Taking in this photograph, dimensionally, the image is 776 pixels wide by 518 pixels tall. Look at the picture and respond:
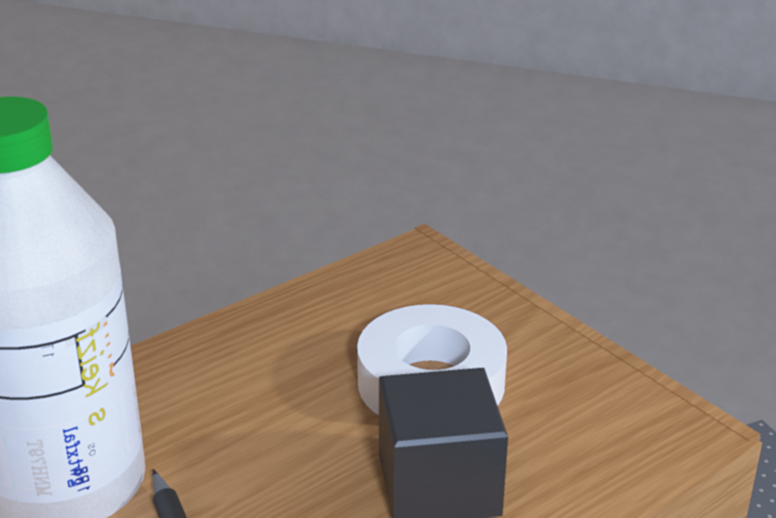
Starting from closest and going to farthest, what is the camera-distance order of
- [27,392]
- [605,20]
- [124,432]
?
[27,392] → [124,432] → [605,20]

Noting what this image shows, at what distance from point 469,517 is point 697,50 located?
10.830 ft

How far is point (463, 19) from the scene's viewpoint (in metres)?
3.76

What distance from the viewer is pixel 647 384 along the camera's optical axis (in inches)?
21.16

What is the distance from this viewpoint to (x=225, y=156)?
10.786 ft

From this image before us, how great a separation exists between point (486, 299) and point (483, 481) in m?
0.15

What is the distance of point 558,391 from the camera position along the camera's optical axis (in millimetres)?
533

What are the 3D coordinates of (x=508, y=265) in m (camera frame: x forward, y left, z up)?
(2.850, -0.273, -0.014)

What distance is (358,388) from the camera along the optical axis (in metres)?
0.53

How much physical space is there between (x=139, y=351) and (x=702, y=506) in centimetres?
24.7

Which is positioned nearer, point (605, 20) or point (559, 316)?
point (559, 316)

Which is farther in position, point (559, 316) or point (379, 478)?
point (559, 316)

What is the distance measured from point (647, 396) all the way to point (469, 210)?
8.319 feet

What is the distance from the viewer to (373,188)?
123.96 inches

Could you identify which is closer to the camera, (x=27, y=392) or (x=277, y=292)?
(x=27, y=392)

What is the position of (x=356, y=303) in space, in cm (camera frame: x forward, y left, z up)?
(58.8, 1.4, -2.1)

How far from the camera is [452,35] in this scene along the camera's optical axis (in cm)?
379.5

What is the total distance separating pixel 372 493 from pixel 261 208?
2607 millimetres

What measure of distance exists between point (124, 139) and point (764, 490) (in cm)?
266.9

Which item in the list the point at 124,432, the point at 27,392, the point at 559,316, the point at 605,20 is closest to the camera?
the point at 27,392

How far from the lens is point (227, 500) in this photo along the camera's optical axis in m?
0.48

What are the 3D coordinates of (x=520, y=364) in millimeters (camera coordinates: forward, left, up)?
(549, -58, -46)

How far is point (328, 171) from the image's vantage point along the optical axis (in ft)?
10.57
